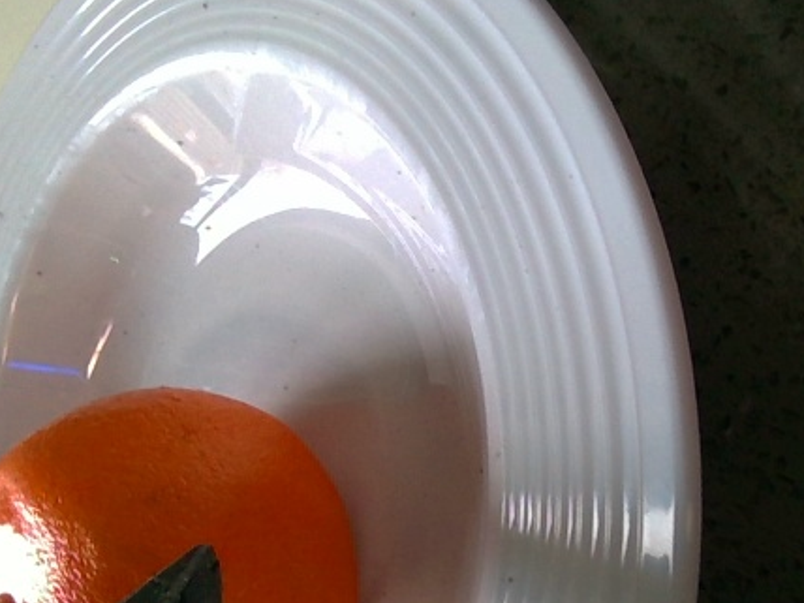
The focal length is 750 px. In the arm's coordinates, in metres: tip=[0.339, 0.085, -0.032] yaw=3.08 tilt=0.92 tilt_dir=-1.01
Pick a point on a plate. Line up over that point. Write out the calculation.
Plate: at (322, 183)
Where the gripper would land: (528, 570)
Offset right in the picture ~ -0.048 m
Offset up in the picture ~ 0.071 m
Picture right, in the arm's axes = (cos(yaw), sin(yaw)) = (cos(3.08), sin(3.08)) = (-0.998, 0.062)
Picture up, in the arm's axes = (-sin(yaw), cos(yaw)) = (-0.062, -0.998)
Move = offset right * picture right + offset up * picture up = -0.048 * (-0.998, 0.062) + 0.071 * (-0.062, -0.998) = (0.044, -0.074) m
New position = tip + move = (0.339, 0.085) + (0.044, -0.074) = (0.383, 0.011) m
Distance to move = sqrt(0.044**2 + (-0.074)**2) = 0.086 m
Lined up before moving (within 0.02 m)? 0.086 >= 0.02, so no
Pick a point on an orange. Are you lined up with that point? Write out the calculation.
Orange: at (151, 474)
Where the gripper would land: (528, 570)
Offset right in the picture ~ -0.054 m
Offset up in the picture ~ 0.013 m
Picture right, in the arm's axes = (cos(yaw), sin(yaw)) = (cos(3.08), sin(3.08)) = (-0.998, 0.062)
Picture up, in the arm's axes = (-sin(yaw), cos(yaw)) = (-0.062, -0.998)
Move = offset right * picture right + offset up * picture up = -0.054 * (-0.998, 0.062) + 0.013 * (-0.062, -0.998) = (0.053, -0.016) m
New position = tip + move = (0.339, 0.085) + (0.053, -0.016) = (0.392, 0.069) m
Distance to move = sqrt(0.053**2 + (-0.016)**2) = 0.055 m
Lined up (within 0.02 m)? 0.055 >= 0.02, so no
